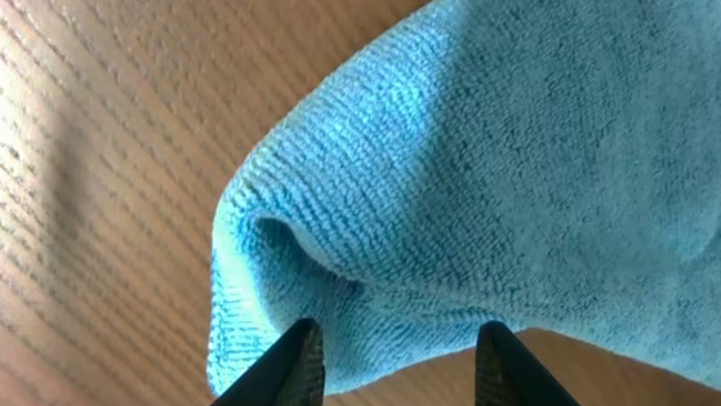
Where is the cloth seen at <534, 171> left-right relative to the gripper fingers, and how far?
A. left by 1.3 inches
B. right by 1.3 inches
B
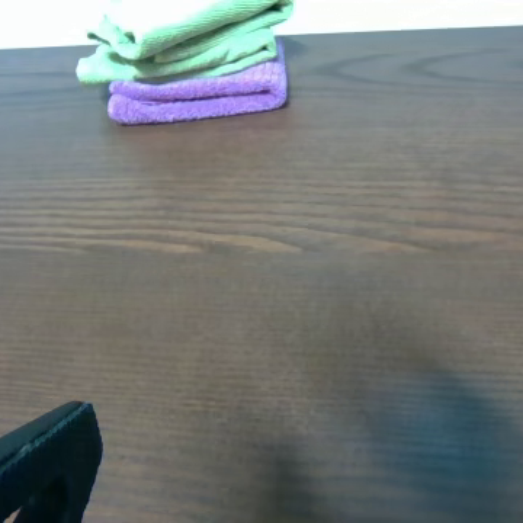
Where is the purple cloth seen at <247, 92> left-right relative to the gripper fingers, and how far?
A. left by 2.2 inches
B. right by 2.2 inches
A
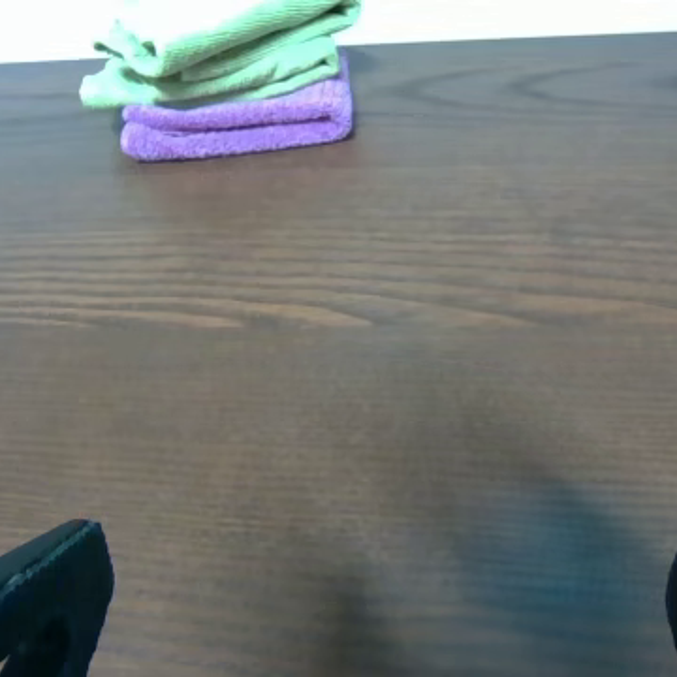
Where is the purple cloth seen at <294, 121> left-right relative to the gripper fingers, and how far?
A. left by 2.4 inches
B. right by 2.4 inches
A
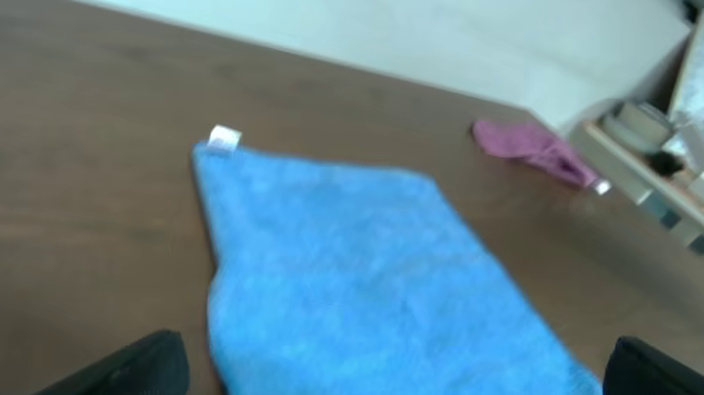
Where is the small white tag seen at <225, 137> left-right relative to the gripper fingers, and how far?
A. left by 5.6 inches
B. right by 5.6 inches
A
